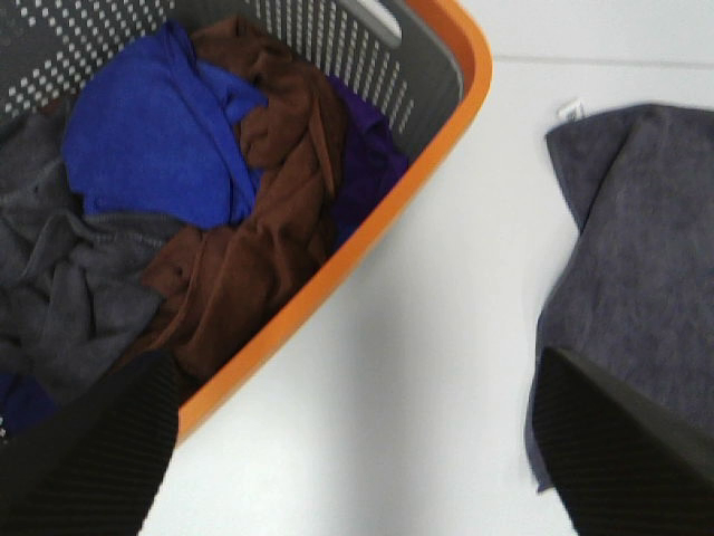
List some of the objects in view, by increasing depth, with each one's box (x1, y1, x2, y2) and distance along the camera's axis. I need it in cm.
1. gray orange laundry basket: [0, 0, 492, 437], 33.8 cm
2. brown cloth: [126, 18, 347, 381], 35.8 cm
3. blue cloth: [0, 373, 57, 438], 36.0 cm
4. dark gray cloth: [0, 103, 181, 403], 36.1 cm
5. blue cloth: [62, 21, 267, 229], 39.1 cm
6. purple cloth: [329, 76, 408, 249], 43.8 cm
7. dark gray cloth: [537, 105, 714, 434], 46.3 cm

